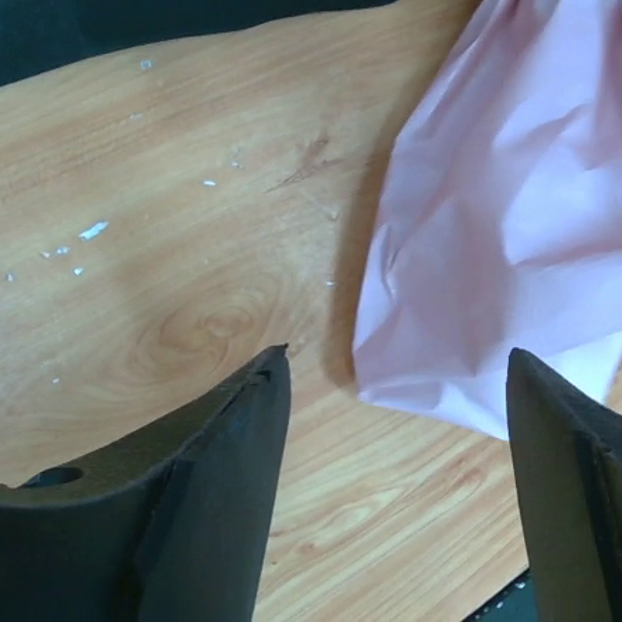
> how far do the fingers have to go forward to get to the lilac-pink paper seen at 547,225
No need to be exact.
45 millimeters.
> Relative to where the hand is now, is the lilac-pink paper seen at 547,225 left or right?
Right.
